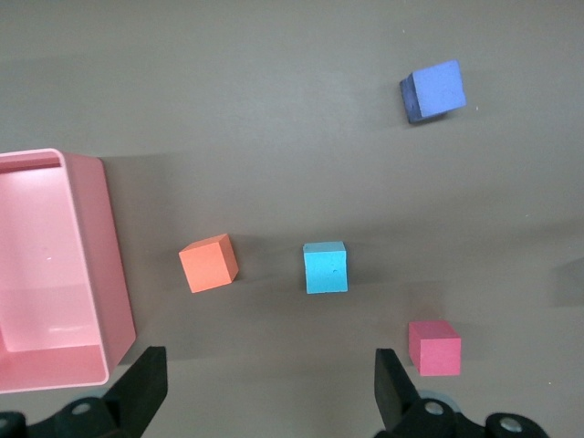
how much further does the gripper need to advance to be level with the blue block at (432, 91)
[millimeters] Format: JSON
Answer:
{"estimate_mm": 302}
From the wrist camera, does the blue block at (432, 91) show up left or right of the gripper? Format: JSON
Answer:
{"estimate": "right"}
